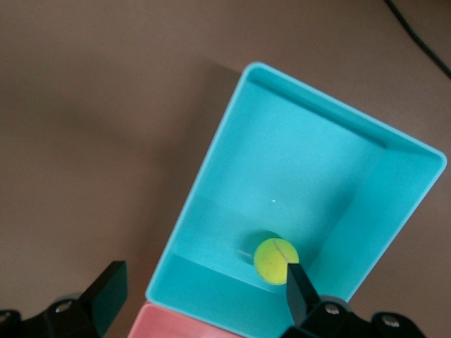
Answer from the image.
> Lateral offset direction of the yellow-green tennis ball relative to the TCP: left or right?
right
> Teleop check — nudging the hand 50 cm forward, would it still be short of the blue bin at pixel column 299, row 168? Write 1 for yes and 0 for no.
0
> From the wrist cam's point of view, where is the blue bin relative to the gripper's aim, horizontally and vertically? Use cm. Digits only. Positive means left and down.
(-11.1, -3.8)
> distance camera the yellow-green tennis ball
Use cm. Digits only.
36.1
